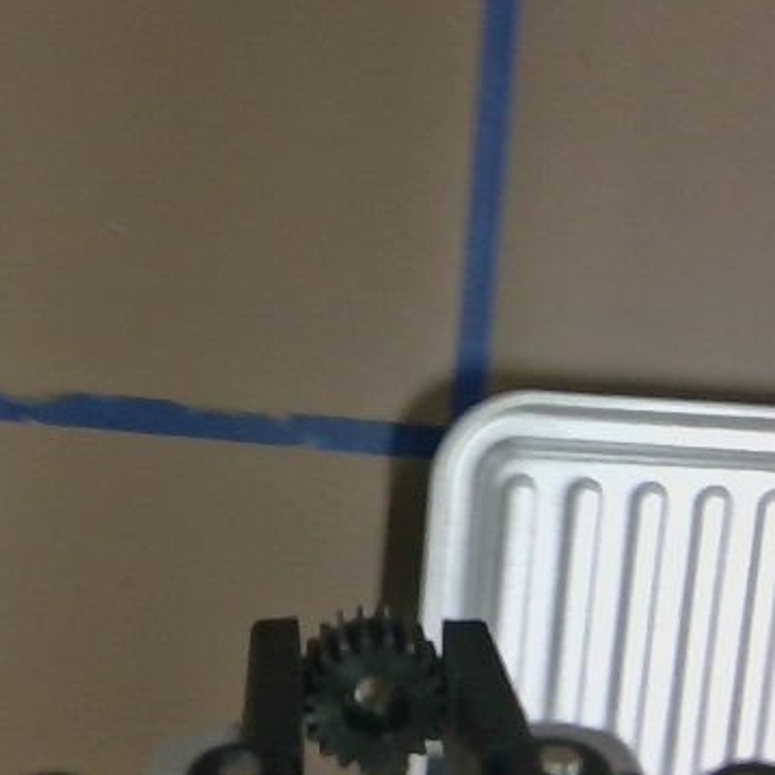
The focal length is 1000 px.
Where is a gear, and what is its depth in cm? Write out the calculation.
Pixel: (374, 683)
Endpoints: (305, 690), (443, 690)
Apparent size = 443 - 305 = 138 px
True size: about 1.8 cm
Depth = focal length * true size / apparent size = 1000 * 1.8 / 138 = 13.0 cm
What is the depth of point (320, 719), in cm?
12.9
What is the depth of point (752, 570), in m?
0.31
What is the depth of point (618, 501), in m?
0.30
